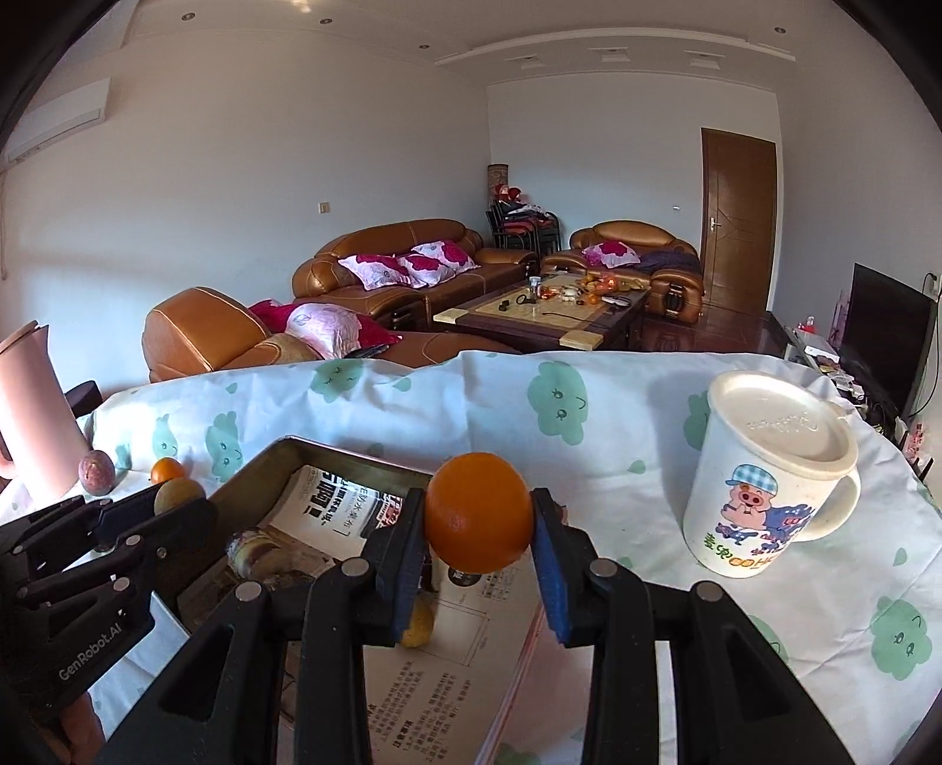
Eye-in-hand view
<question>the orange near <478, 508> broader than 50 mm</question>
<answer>no</answer>
